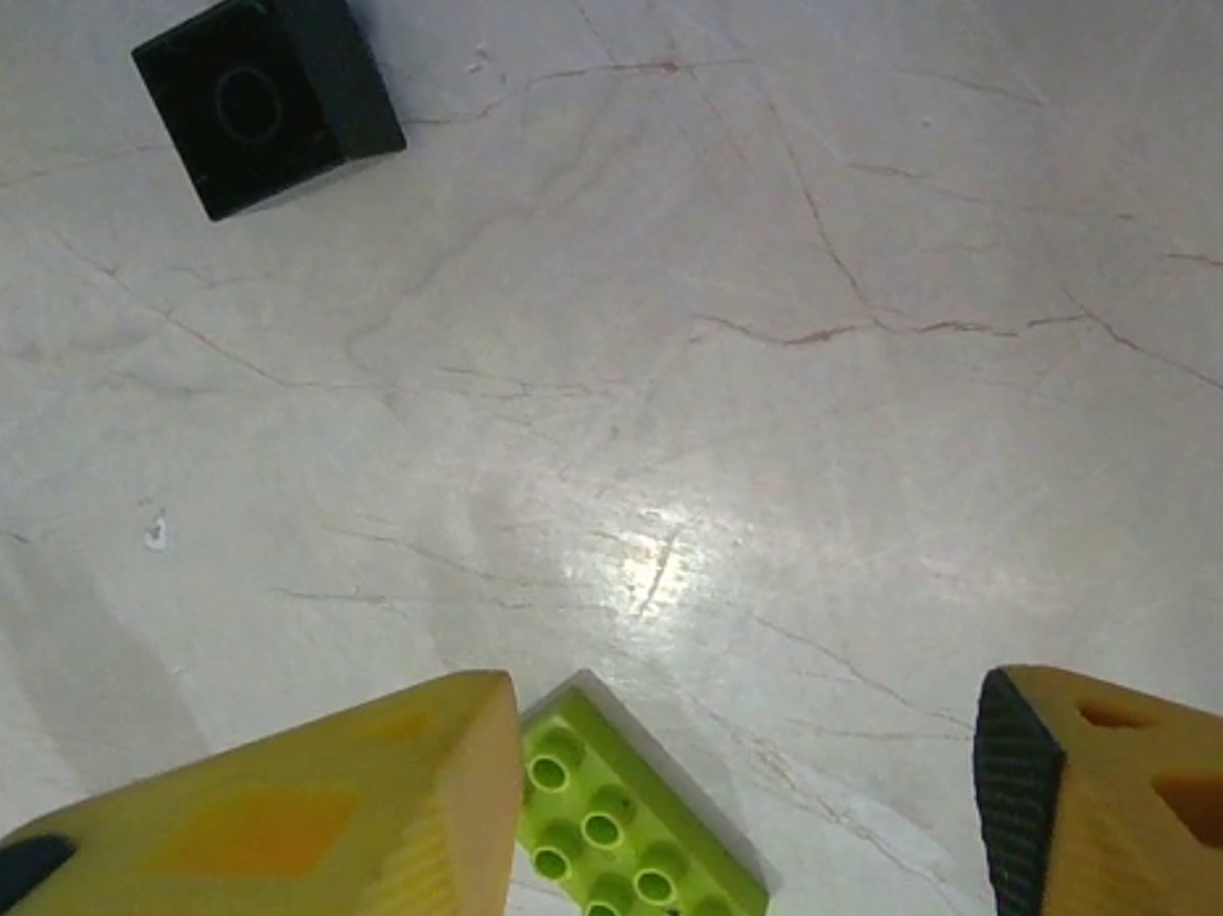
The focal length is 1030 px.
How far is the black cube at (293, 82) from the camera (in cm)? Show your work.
Real span ≈ 3.6 cm
Edge pixels: (174, 138), (369, 47)
Apparent span = √((369 − 174)² + (138 − 47)²) = 215 px
Distance from the camera = focal length × real span ÷ apparent span = 1030 × 3.6 ÷ 215 = 17.2 cm
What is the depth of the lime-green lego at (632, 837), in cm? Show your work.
Real span ≈ 3.1 cm
Edge pixels: (572, 895), (676, 797)
Apparent span = √((676 − 572)² + (895 − 797)²) = 143 px
Distance from the camera = focal length × real span ÷ apparent span = 1030 × 3.1 ÷ 143 = 22.3 cm
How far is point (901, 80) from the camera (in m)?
0.170
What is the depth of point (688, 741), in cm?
21.5
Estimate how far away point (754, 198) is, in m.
0.181
